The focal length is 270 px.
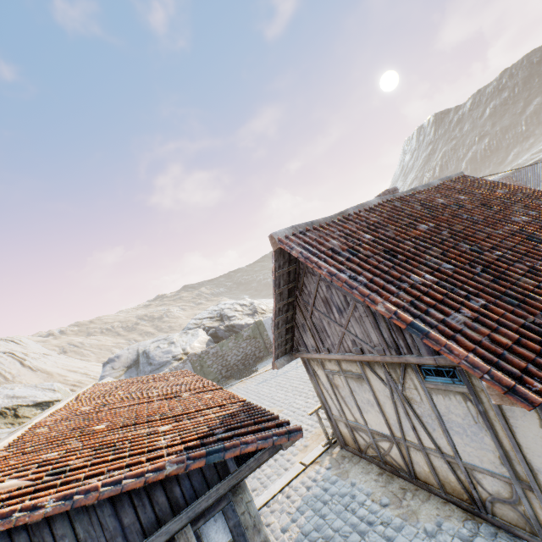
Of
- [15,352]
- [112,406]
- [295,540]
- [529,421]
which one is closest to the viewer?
[529,421]

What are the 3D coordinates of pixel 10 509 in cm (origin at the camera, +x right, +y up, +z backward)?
(-243, -222, -253)

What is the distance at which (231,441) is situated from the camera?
12.0ft

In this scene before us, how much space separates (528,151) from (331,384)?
10700 centimetres

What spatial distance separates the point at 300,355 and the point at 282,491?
11.9 ft

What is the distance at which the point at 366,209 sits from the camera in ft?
21.6

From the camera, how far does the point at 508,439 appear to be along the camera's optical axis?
3797 mm

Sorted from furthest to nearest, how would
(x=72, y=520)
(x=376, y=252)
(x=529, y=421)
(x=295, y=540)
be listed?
(x=295, y=540) → (x=376, y=252) → (x=529, y=421) → (x=72, y=520)

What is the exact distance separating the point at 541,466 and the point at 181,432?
4.99m

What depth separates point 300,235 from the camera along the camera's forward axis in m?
5.60

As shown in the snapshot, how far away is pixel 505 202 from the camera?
6.90 m

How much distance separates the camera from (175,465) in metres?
3.15

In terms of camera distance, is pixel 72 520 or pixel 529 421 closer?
pixel 72 520

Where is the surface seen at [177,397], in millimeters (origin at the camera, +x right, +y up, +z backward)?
(-2459, -3327, -7121)

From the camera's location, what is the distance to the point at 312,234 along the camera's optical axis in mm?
5609

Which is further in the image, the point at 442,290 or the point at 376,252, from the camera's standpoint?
the point at 376,252

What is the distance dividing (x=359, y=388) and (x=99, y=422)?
18.2ft

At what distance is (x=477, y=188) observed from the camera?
7883 mm

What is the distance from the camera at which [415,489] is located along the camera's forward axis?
5684 millimetres

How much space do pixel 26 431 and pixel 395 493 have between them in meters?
7.69

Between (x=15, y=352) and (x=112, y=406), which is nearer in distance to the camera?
(x=112, y=406)

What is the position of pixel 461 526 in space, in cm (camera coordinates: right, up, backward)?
(328, -439, -466)

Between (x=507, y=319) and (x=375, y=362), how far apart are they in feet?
8.22
